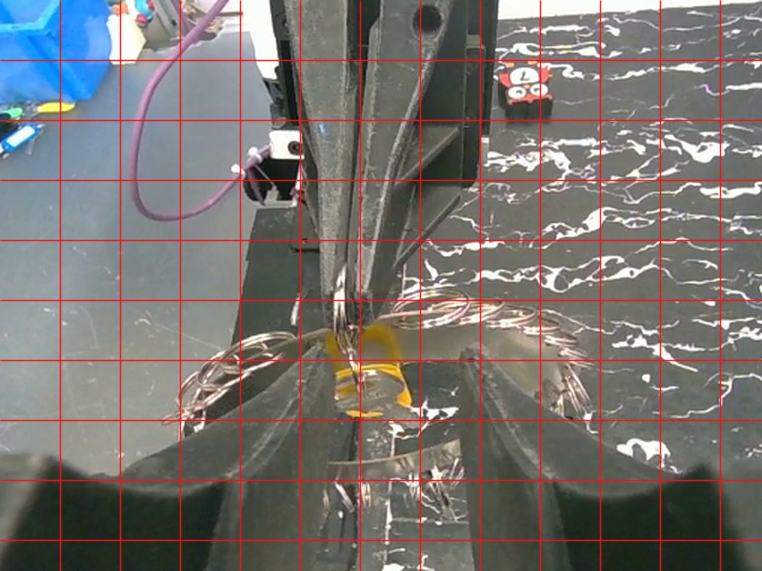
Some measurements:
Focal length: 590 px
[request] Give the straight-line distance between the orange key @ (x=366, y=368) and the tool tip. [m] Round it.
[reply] 0.01 m
